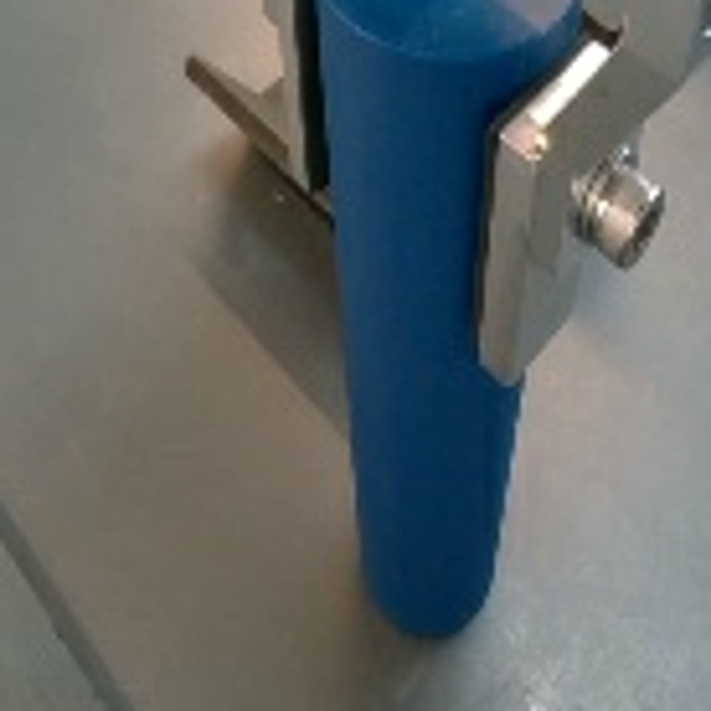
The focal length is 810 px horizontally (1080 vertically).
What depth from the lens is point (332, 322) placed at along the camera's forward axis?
0.28 meters

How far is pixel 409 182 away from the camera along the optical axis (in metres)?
0.12

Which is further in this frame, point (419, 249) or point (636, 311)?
point (636, 311)

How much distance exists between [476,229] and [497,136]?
1.9 cm

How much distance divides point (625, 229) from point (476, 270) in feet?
0.10

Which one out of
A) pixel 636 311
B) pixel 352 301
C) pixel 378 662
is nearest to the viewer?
pixel 352 301

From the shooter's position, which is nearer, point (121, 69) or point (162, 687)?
point (162, 687)

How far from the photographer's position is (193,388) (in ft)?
0.89

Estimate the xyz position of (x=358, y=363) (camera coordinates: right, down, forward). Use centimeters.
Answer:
(0.1, 0.1, 16.0)

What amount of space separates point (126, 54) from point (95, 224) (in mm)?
73

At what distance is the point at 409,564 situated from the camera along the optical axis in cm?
20.0

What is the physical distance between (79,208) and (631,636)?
0.23m

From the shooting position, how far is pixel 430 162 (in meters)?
0.12

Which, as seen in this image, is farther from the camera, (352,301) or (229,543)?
(229,543)

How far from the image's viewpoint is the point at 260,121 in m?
0.27

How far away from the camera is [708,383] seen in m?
0.26

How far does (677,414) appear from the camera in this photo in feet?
0.84

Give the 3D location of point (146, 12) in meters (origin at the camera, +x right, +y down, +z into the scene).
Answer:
(-0.091, -0.113, 0.359)

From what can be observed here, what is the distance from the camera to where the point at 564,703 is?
0.22m

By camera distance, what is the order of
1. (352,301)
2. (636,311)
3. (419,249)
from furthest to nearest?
(636,311)
(352,301)
(419,249)

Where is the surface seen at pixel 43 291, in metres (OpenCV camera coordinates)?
(-0.111, -0.017, 0.291)

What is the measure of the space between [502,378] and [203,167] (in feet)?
0.67

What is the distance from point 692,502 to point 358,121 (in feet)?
0.56
